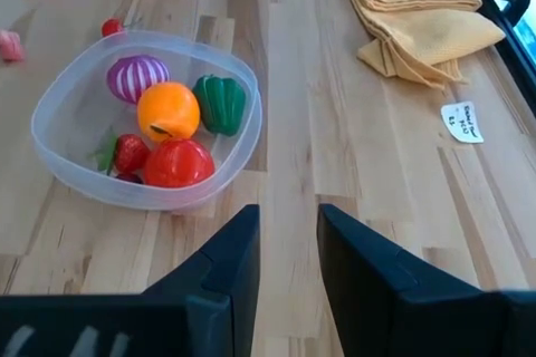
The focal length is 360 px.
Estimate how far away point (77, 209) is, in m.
0.29
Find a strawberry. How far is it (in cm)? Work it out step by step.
Location: (132, 148)
Edges: (128, 173), (135, 135)
Size in the image = √((135 − 128)² + (173 − 135)²) = 39 px
True size ≈ 3.2 cm
Depth = focal length × true size / size in the image = 360 × 3.2 / 39 = 29.5 cm
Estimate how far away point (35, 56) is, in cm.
37.6
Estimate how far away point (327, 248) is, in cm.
9.2
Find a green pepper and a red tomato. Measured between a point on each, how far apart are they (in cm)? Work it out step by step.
Green pepper: at (219, 93), depth ≈ 32.5 cm
Red tomato: at (179, 165), depth ≈ 27.7 cm
Gap in the image plane ≈ 6.9 cm
Depth gap = 32.5 − 27.7 = 4.8 cm
Distance = √(gap in the image plane² + depth gap²) = √(6.9² + 4.8²) = 8.4 cm
